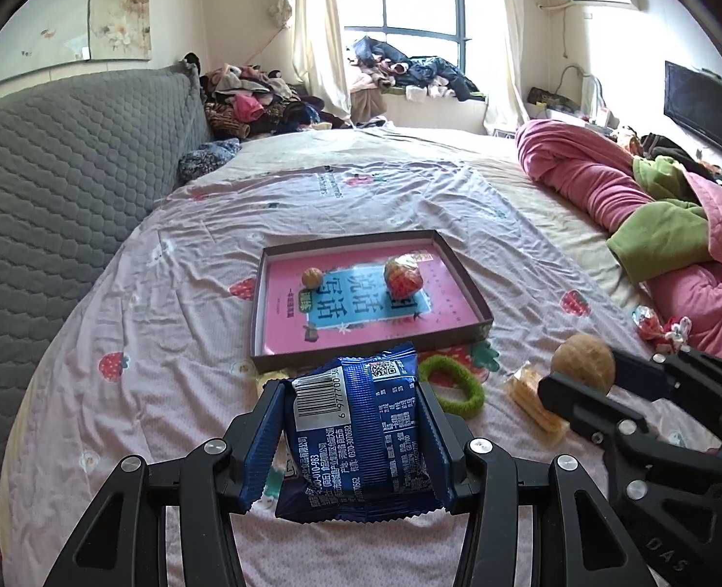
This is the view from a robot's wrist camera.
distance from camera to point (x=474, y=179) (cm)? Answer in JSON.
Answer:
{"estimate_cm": 79}
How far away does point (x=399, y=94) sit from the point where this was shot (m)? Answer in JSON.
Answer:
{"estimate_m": 2.31}
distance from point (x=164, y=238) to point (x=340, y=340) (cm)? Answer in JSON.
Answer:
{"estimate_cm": 51}
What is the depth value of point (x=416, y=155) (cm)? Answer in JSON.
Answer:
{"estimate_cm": 102}
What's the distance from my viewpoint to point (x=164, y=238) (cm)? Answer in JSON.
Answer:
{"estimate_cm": 58}
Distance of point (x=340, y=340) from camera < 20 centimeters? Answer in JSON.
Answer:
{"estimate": false}
